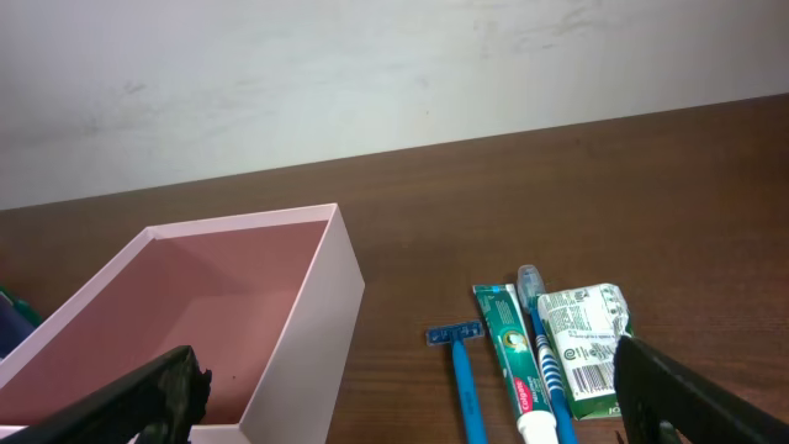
the blue razor at column 441, row 334 offset left or right = right by 37 millimeters
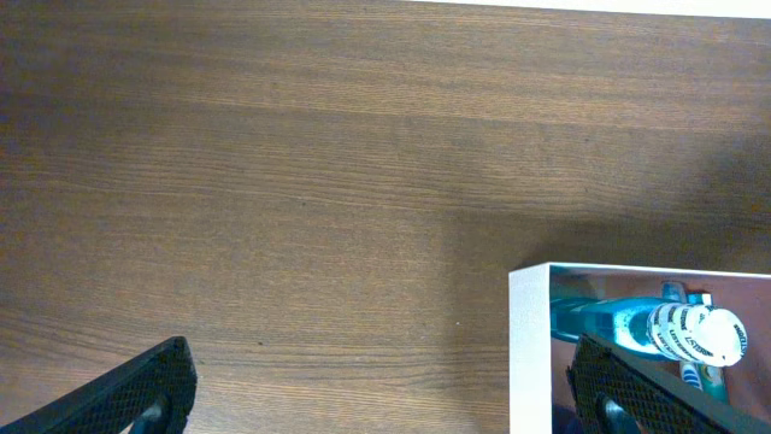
the bottle at column 667, row 330 offset left or right = right by 163 millimeters
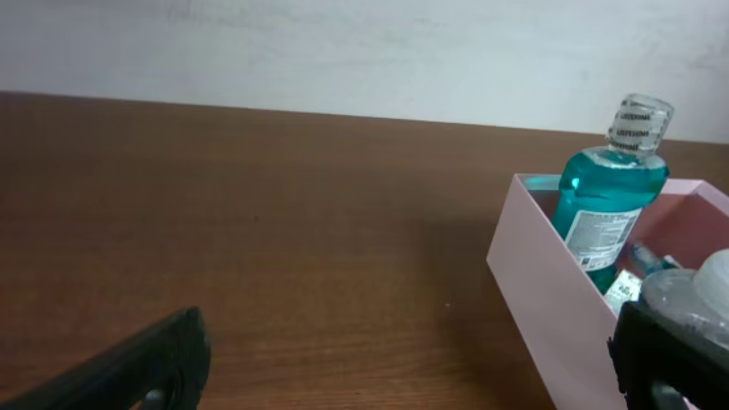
the box at column 693, row 223 offset left or right = right by 258 millimeters
